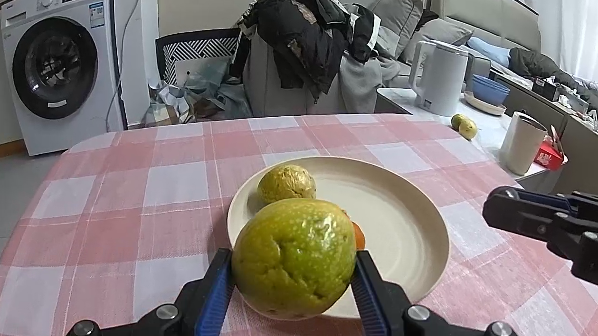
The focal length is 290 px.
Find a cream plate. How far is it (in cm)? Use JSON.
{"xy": [404, 230], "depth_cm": 27.2}
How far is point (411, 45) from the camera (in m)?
1.417
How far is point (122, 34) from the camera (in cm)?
100.1
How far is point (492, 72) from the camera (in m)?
1.404
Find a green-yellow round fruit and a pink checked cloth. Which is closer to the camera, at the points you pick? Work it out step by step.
Green-yellow round fruit: at (294, 256), depth ≈ 9.8 cm
Pink checked cloth: at (128, 218), depth ≈ 26.2 cm
Compare the depths: 9.8 < 26.2
Closer to the camera: green-yellow round fruit
